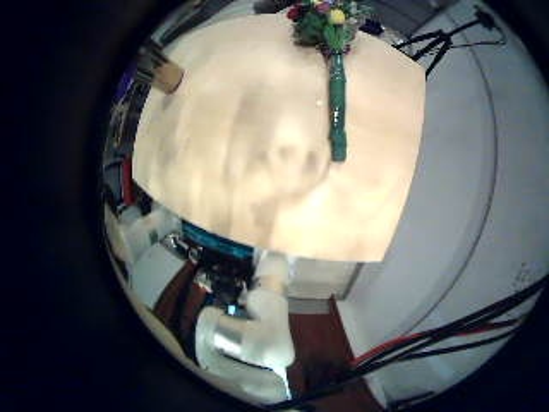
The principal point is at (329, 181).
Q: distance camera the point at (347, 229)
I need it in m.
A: 0.347 m
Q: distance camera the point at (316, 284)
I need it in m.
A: 1.143 m
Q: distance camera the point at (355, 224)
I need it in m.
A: 0.350 m
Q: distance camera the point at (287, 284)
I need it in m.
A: 0.259 m
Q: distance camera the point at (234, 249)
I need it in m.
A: 0.334 m
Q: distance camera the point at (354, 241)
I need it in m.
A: 0.357 m
